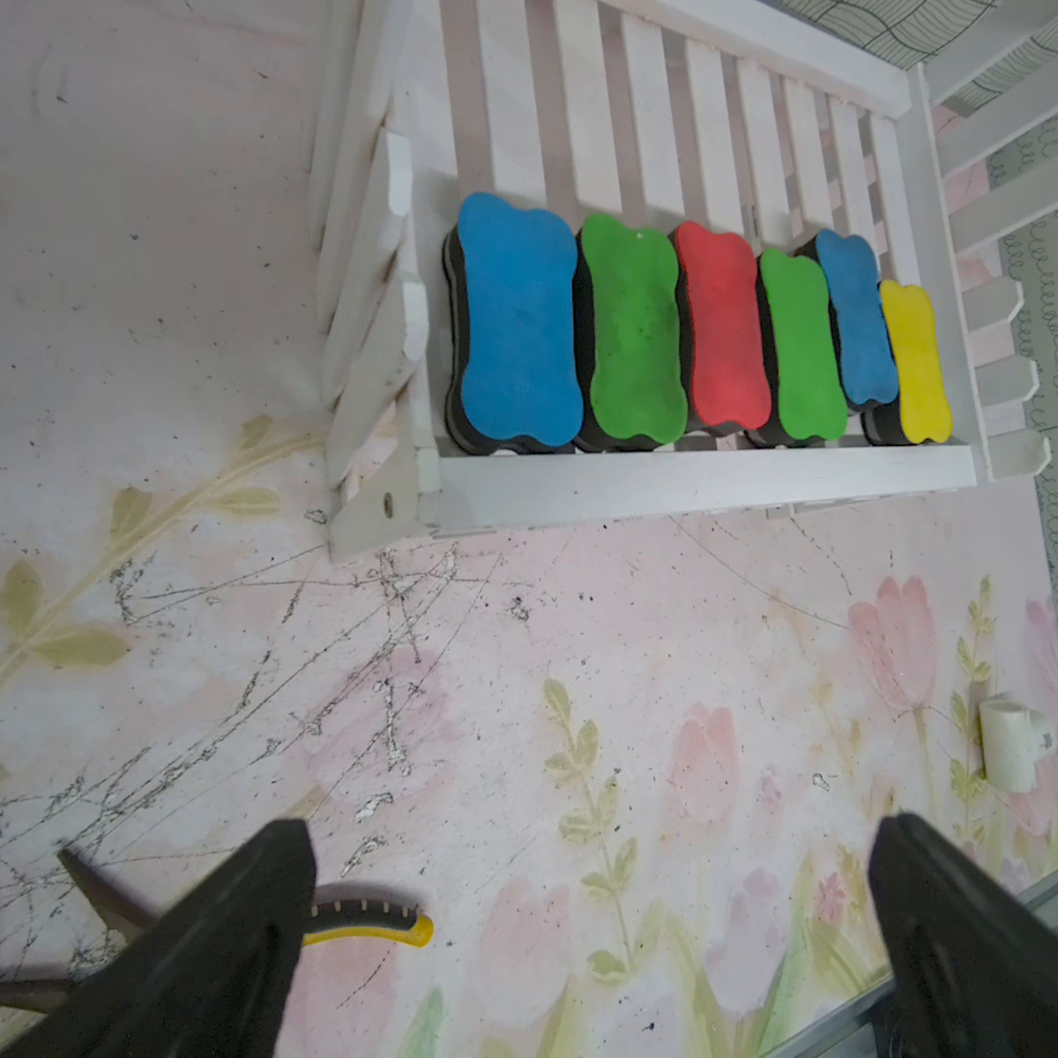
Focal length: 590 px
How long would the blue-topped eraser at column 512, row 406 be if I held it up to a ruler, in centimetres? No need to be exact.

7 centimetres

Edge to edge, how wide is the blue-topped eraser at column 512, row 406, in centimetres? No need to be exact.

4 centimetres

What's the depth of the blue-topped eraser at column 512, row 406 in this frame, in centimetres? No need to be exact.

17 centimetres

